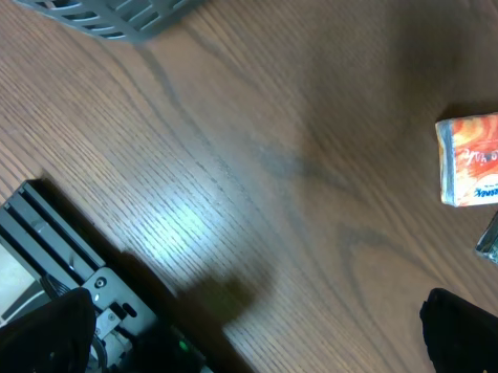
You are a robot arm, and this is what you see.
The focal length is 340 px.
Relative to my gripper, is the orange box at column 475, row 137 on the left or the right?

Right.

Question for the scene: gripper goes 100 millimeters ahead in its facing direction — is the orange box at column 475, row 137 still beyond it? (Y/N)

Y.

